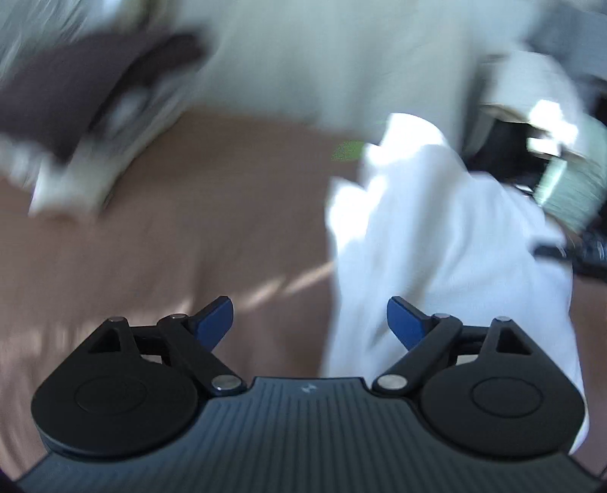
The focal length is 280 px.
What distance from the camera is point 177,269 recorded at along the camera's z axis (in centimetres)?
18.8

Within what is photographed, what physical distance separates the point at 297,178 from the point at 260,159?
5.7 cm

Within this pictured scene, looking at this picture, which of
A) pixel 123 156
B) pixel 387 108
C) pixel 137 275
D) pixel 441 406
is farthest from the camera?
pixel 387 108

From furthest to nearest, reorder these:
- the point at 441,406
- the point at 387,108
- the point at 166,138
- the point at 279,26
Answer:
the point at 387,108
the point at 279,26
the point at 166,138
the point at 441,406

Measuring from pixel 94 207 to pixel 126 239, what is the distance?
61 mm

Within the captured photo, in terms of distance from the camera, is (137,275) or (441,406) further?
(137,275)

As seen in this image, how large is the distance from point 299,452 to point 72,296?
18.5cm

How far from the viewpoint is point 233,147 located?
1.155 ft

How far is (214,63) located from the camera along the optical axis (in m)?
0.677

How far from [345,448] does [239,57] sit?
0.848m

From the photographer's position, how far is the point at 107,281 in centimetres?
16.1

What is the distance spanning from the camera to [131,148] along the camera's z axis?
0.931 feet

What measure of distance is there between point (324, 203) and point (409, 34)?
27.00 inches

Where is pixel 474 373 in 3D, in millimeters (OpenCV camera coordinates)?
(44, 35, 58)

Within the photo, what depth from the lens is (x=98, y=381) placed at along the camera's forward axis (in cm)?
5.1

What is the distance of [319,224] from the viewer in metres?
0.267

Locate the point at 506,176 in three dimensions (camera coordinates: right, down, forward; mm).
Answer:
(815, -252, 919)

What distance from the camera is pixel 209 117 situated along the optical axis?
1.379ft

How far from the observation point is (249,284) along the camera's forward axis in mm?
195

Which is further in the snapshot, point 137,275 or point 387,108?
point 387,108

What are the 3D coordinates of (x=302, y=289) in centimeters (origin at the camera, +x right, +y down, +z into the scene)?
(-0.1, 3.6, 20.3)

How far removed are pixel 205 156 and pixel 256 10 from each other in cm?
59.9

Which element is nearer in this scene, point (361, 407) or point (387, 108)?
point (361, 407)
